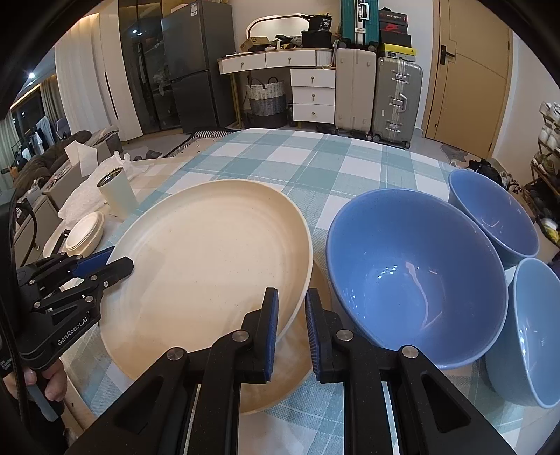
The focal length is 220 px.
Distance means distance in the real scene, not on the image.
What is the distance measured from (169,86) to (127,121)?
3.485 feet

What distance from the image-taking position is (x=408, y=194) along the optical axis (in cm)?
20.7

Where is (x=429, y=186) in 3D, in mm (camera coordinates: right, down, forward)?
(304, -121, 383)

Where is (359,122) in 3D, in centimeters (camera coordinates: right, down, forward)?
(64.6, -110.3, 168.0)

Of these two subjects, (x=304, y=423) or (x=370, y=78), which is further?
(x=370, y=78)

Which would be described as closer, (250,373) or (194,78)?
(250,373)

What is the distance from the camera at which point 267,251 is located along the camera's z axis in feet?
0.607

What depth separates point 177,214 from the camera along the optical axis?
21.6cm

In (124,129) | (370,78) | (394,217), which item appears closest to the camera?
(394,217)

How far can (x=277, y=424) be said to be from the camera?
0.482 feet

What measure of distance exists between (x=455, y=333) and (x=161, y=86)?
129.96 inches

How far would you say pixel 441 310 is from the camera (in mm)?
189

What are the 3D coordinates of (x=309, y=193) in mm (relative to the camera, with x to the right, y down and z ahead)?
(34, -85, 368)

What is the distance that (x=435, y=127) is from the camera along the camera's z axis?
1871 millimetres

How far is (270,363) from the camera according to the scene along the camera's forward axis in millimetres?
69

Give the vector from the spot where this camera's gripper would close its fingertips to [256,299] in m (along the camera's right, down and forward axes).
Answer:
(-0.028, 0.008, 0.036)

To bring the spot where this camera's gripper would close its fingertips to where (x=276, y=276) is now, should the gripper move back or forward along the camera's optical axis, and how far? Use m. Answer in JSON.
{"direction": "forward", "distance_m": 0.043}

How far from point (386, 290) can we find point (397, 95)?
6.276ft

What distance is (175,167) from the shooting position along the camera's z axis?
68.3 centimetres

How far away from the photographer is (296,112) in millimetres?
1811

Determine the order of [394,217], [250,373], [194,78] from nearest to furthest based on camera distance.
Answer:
1. [250,373]
2. [394,217]
3. [194,78]

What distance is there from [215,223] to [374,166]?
37.6cm

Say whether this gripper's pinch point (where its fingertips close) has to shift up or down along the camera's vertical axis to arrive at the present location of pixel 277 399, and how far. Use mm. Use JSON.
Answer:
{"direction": "down", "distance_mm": 79}

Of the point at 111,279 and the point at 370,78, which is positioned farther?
the point at 370,78

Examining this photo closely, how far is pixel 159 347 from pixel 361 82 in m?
2.053

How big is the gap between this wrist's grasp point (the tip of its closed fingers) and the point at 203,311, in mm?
83

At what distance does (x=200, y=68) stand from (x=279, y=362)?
2.560 meters
